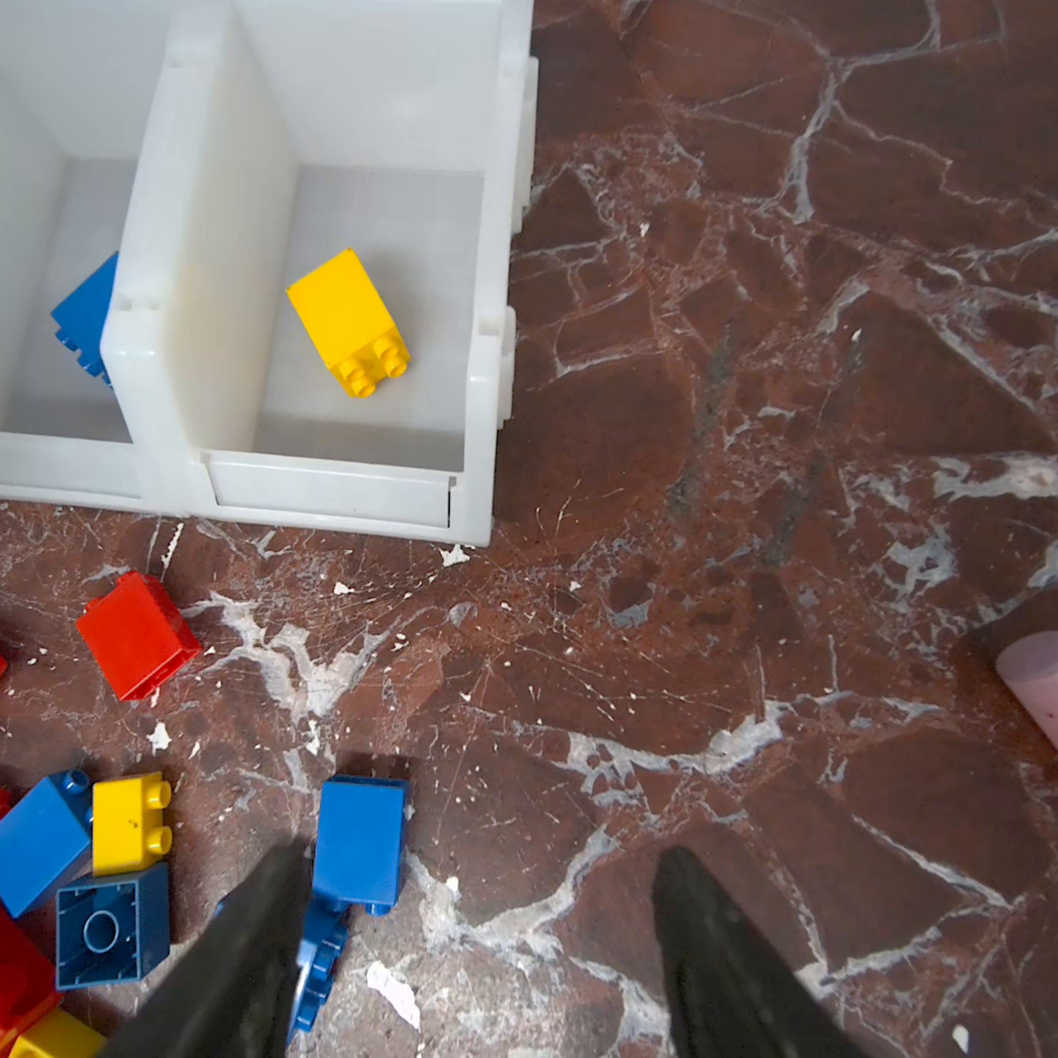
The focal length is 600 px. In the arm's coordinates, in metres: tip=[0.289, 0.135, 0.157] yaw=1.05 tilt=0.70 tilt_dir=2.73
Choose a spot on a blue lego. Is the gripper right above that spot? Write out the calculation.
Blue lego: at (37, 850)
Going straight down, the gripper lands at: (500, 754)
Error right in the image ≈ -0.180 m
Error up in the image ≈ -0.032 m
Image right, in the arm's axes = (cos(yaw), sin(yaw)) = (cos(1.05), sin(1.05)) = (0.498, 0.867)
Image up, in the arm's axes = (-sin(yaw), cos(yaw)) = (-0.867, 0.498)
Move = error right × image right + error up × image up = -0.180 × (0.498, 0.867) + (-0.032) × (-0.867, 0.498) = (-0.062, -0.172) m
Goal = tip + move = (0.289, 0.135) + (-0.062, -0.172) = (0.227, -0.037) m
Length of the move = √((-0.062)² + (-0.172)²) = 0.183 m
Lined up (within 0.02 m)? 0.183 ≥ 0.02, so no
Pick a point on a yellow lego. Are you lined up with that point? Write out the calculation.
Yellow lego: at (337, 302)
Going straight down, the gripper lands at: (500, 754)
Error right in the image ≈ -0.061 m
Error up in the image ≈ 0.167 m
Image right, in the arm's axes = (cos(yaw), sin(yaw)) = (cos(1.05), sin(1.05)) = (0.498, 0.867)
Image up, in the arm's axes = (-sin(yaw), cos(yaw)) = (-0.867, 0.498)
Move = error right × image right + error up × image up = -0.061 × (0.498, 0.867) + 0.167 × (-0.867, 0.498) = (-0.175, 0.030) m
Goal = tip + move = (0.289, 0.135) + (-0.175, 0.030) = (0.114, 0.165) m
Length of the move = √((-0.175)² + 0.030²) = 0.178 m
Lined up (within 0.02 m)? 0.178 ≥ 0.02, so no
